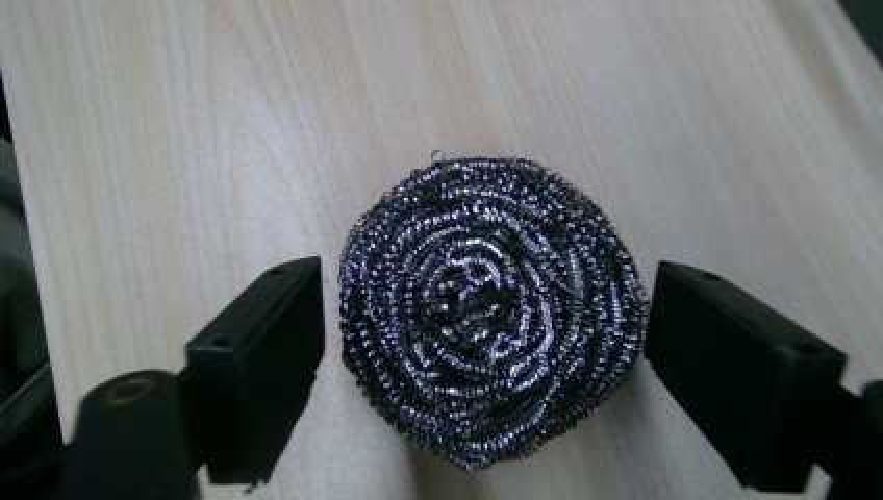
Quick one: depth of the round steel-wool scourer? Answer in a sentence.
Answer:
It's 3.2 inches away.
What width must the gripper clear to close on the round steel-wool scourer? Tell me briefly.
Answer:
Around 2.2 inches across.
